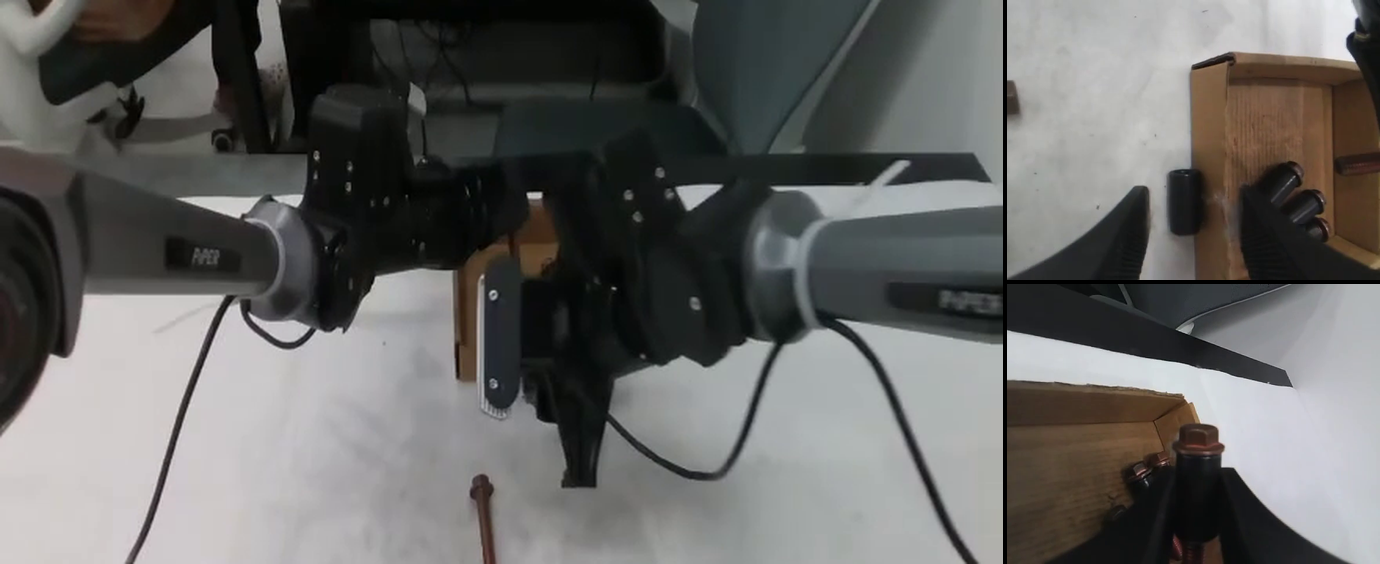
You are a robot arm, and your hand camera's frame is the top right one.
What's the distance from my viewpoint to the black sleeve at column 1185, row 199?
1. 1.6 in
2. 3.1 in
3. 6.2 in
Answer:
3
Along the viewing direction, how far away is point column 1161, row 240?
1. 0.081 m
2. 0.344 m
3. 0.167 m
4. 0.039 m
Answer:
3
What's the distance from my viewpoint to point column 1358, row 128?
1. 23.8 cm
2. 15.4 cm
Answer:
1
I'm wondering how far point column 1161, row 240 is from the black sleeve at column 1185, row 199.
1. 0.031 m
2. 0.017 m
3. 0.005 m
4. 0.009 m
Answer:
1
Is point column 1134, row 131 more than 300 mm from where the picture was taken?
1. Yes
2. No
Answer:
2
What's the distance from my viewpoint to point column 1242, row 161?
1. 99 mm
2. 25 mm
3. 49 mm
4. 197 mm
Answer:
4
